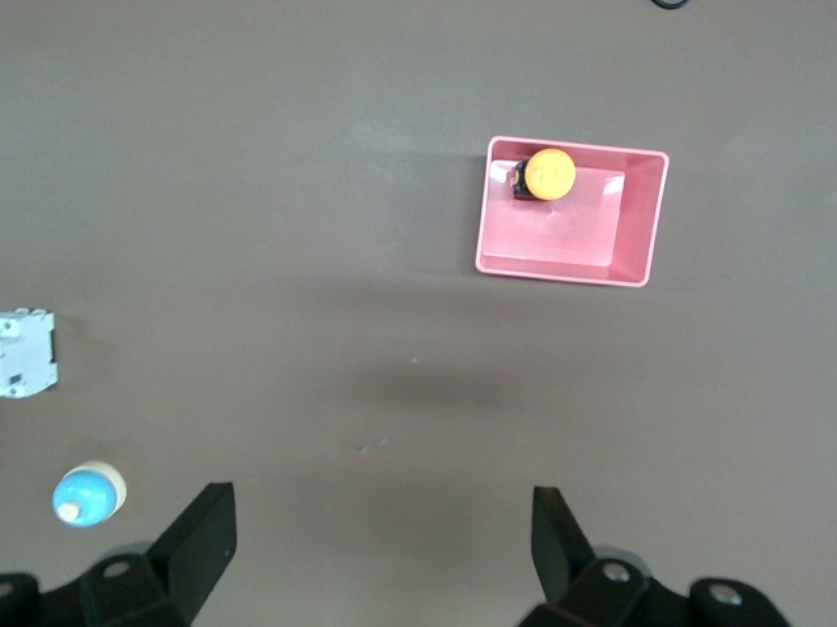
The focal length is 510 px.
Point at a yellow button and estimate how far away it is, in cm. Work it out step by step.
Position in the image: (551, 170)
Edges: (549, 149), (549, 199)
Apparent size = 199 − 149 = 50 px
True size ≈ 3.8 cm
Distance = focal length × true size / apparent size = 510 × 3.8 / 50 = 38.8 cm
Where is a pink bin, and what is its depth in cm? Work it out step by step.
Position in the image: (591, 235)
Edges: (483, 203), (657, 221)
Apparent size = √((657 − 483)² + (221 − 203)²) = 175 px
True size ≈ 15.1 cm
Distance = focal length × true size / apparent size = 510 × 15.1 / 175 = 44.0 cm
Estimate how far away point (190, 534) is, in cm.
12.1
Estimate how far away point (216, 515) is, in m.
0.136
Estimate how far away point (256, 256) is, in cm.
49.0
